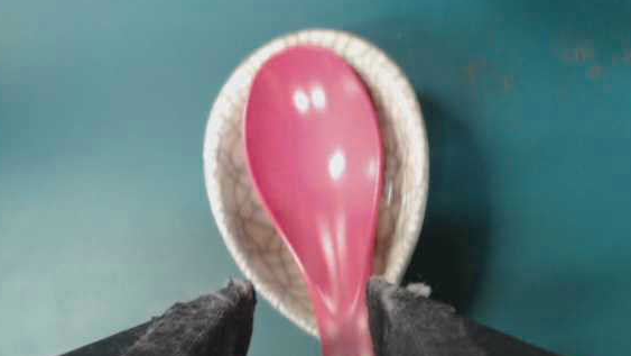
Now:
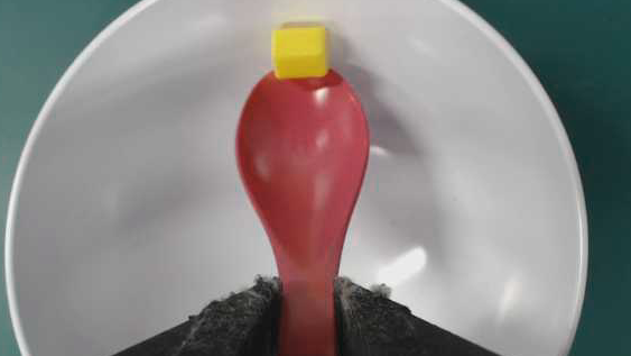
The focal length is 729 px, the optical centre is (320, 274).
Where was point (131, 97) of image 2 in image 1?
out of view
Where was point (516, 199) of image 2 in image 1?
out of view
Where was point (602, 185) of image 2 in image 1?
out of view
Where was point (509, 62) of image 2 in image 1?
out of view
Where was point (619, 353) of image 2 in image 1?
out of view
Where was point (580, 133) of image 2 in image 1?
out of view
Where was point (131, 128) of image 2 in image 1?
out of view
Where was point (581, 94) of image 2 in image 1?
out of view
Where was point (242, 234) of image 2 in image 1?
out of view
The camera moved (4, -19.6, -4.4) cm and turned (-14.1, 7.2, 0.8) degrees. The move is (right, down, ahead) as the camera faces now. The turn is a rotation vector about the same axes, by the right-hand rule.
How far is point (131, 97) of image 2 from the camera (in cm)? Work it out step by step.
Same point in image 1: out of view, so can't triangulate
Estimated depth ≈ 20.9 cm
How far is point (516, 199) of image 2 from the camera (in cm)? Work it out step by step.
Same point in image 1: out of view, so can't triangulate
Estimated depth ≈ 19.8 cm
